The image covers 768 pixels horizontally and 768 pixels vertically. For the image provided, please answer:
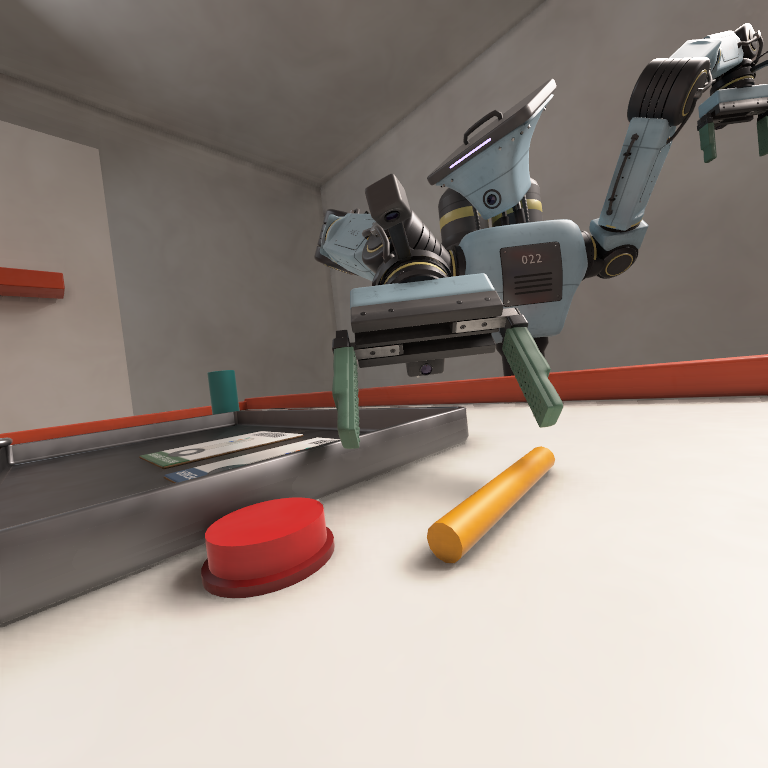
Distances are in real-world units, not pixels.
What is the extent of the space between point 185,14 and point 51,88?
1.14 m

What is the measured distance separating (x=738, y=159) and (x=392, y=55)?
208.7 cm

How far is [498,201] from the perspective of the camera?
828 mm

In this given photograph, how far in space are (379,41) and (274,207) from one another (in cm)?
163.0

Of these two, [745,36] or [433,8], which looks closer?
[745,36]

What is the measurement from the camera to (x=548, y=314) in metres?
0.82

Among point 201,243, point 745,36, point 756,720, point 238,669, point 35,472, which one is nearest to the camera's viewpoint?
point 756,720

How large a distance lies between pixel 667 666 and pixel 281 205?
3.97 m

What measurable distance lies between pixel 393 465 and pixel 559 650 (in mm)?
184

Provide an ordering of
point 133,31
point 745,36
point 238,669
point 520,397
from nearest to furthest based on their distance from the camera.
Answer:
point 238,669 → point 520,397 → point 745,36 → point 133,31

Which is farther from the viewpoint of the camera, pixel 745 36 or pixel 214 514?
pixel 745 36

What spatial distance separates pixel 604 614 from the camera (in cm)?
9.9

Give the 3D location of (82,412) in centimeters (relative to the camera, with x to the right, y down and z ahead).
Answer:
(-138.8, 13.1, 158.9)

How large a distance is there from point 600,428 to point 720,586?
0.26 m

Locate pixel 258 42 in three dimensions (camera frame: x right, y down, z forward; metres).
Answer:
(-0.771, -2.099, 2.120)

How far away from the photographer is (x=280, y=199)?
3.42 m

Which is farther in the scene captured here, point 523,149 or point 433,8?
point 433,8

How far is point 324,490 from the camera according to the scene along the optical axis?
0.732ft

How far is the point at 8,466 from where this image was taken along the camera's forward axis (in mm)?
511

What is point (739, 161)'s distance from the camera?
5.180 ft

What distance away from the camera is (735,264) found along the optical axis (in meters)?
1.62

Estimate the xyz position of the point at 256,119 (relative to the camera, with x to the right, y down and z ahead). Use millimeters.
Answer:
(-1005, -2086, 2721)

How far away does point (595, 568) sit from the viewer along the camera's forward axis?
121mm
